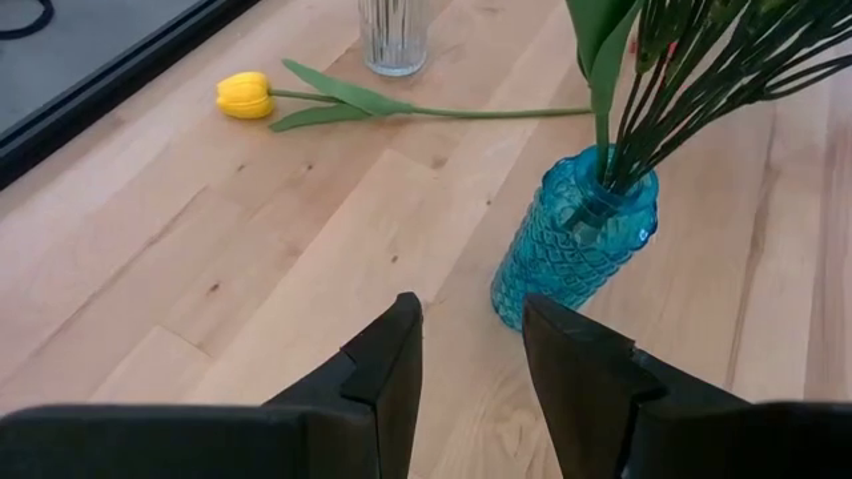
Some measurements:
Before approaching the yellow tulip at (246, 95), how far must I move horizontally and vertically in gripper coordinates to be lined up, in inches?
Left 6 in, then up 2 in.

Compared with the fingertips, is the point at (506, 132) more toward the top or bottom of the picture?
Top.

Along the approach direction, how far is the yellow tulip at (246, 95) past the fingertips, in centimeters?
26 cm.

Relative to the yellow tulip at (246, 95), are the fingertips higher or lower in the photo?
Lower.

